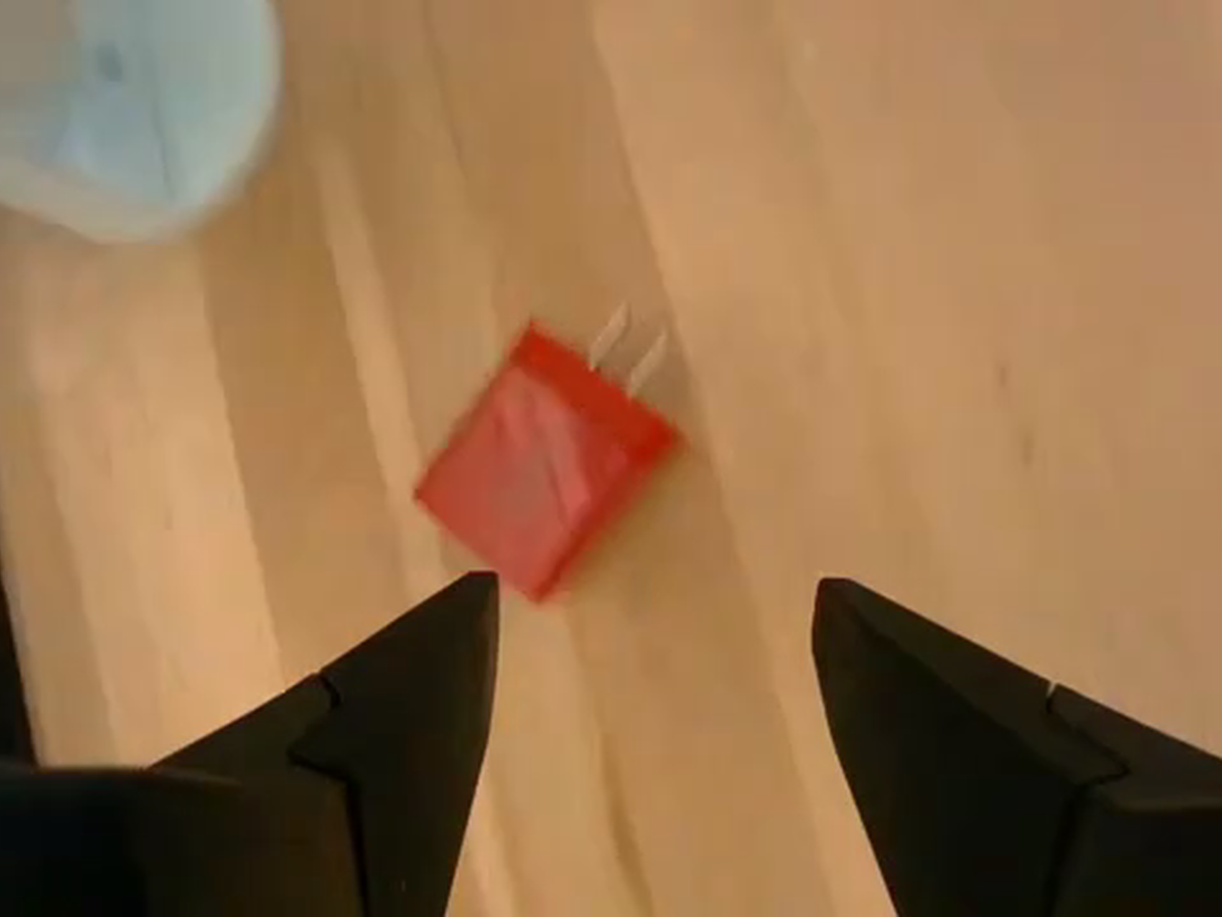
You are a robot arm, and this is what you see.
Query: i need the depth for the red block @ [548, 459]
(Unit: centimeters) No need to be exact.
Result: 20 centimeters
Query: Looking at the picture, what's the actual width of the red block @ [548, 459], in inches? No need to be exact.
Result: 2 inches
